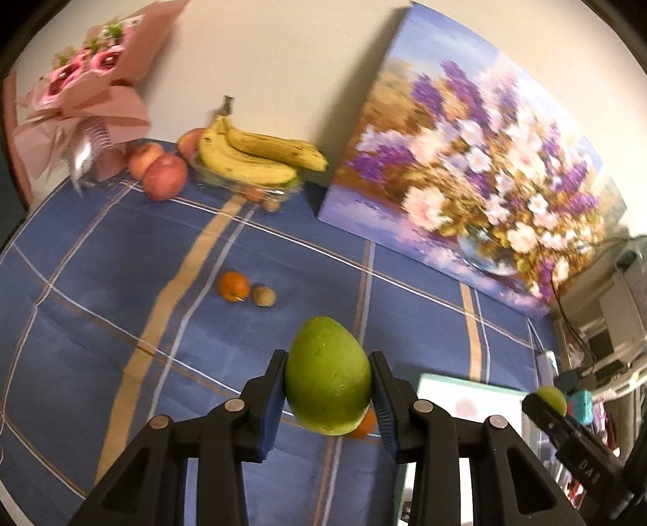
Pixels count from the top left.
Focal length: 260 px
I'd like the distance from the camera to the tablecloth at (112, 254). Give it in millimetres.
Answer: 266 millimetres
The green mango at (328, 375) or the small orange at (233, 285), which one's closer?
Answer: the green mango
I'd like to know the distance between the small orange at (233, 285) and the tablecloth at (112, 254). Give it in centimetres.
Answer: 19.5 centimetres
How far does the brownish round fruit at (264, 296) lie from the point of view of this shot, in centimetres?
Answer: 28.8 centimetres
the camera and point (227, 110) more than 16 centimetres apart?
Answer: yes
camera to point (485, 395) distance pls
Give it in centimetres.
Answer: 30.2 centimetres
